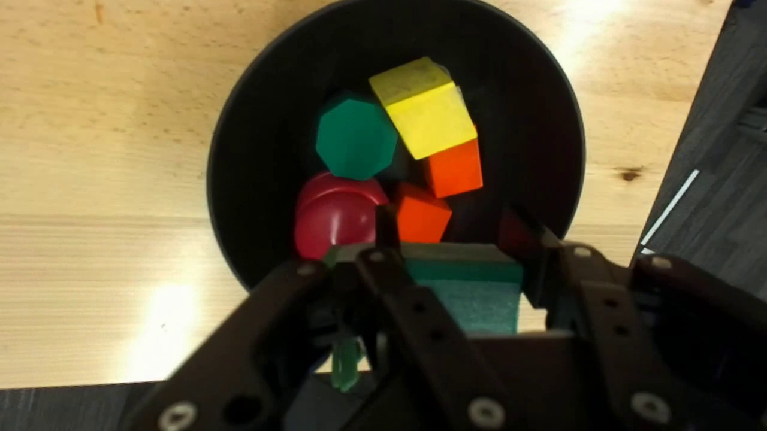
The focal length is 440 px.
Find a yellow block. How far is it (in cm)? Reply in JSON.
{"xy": [416, 91], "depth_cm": 19.8}
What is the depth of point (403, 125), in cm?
20.4
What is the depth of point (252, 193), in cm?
21.2
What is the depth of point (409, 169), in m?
0.258
